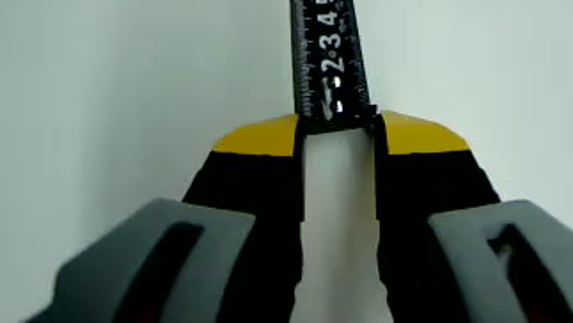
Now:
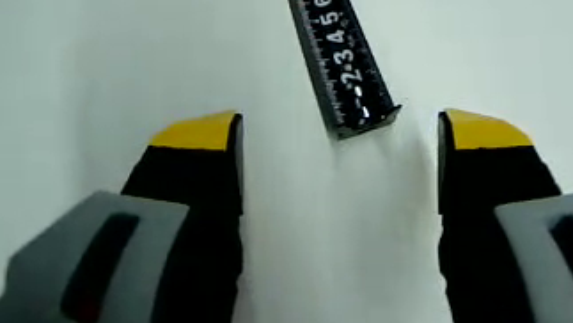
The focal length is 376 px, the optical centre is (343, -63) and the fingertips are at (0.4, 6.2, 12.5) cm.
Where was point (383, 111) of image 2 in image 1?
[358, 109]
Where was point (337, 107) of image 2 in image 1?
[308, 95]
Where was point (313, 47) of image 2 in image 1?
[299, 25]
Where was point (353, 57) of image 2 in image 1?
[340, 44]
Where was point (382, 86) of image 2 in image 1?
[362, 80]
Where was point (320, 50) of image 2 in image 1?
[305, 30]
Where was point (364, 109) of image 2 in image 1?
[339, 103]
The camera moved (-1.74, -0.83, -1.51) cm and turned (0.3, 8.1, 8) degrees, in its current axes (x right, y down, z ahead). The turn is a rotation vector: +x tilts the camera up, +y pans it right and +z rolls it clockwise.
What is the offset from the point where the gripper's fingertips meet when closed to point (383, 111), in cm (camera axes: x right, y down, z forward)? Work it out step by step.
Same point in image 1: (358, 109)
Lens distortion: significant, but it mostly cancels in the depth
With the camera's turn undone = (358, 109) rotated by (-0.3, -8.1, -8) degrees = (329, 111)
Parallax in x = 329 - 383 = -54 px
Pixels from centre = 329 - 343 = -14 px
Depth = (focal length · move right - pixels from centre · move ahead) / parallax = (376 · (-1.74) - (-14) · (-1.51)) / (-54) = (-654.24 - 21.14) / (-54) = -675.38 / (-54) = 12.5 cm
Right of the camera ≈ 1.5 cm
Down from the camera ≈ 6.3 cm
From the fingertips = (right, down, depth) - fingertips = (1.5, 6.3, 12.5) - (0.4, 6.2, 12.5) = (1.1, 0.1, 0.0) cm
Is that point where the fingertips would close? yes
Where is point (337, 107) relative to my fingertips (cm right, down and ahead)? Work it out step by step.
Same point in image 1: (308, 95)
Lens distortion: significant, but it mostly cancels in the depth
With the camera's turn undone = (308, 95) rotated by (-0.3, -8.1, -8) degrees = (277, 108)
Parallax in x = 277 - 337 = -60 px
Pixels from centre = 277 - 343 = -66 px
Depth = (focal length · move right - pixels from centre · move ahead) / parallax = (376 · (-1.74) - (-66) · (-1.51)) / (-60) = (-654.24 - 99.66) / (-60) = -753.9 / (-60) = 12.6 cm
Right of the camera ≈ -0.2 cm
Down from the camera ≈ 6.1 cm
From the fingertips = (right, down, depth) - fingertips = (-0.2, 6.1, 12.6) - (0.4, 6.2, 12.5) = (-0.6, -0.1, 0.1) cm
Is that point where the fingertips would close? yes
